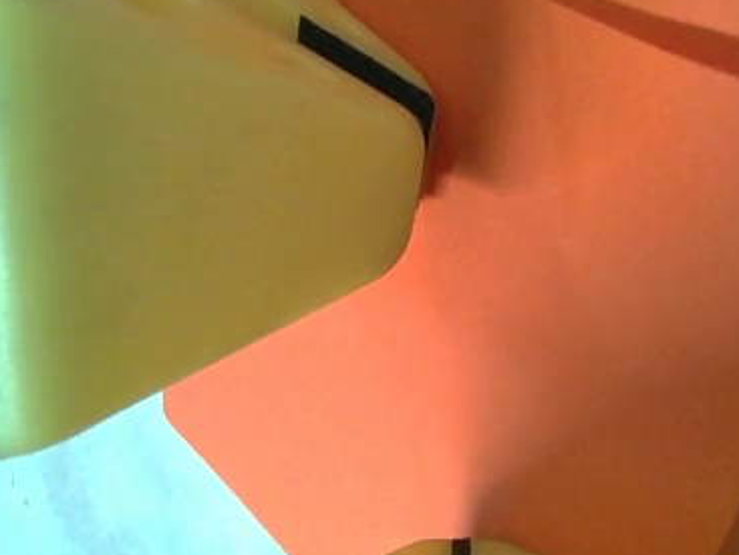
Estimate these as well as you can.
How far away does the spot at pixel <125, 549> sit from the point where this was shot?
About 18.1cm.
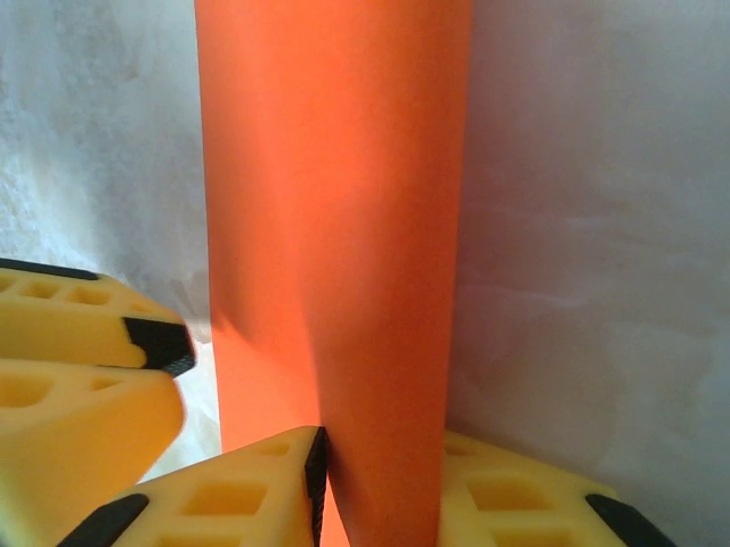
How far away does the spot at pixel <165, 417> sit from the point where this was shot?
About 9.9cm.
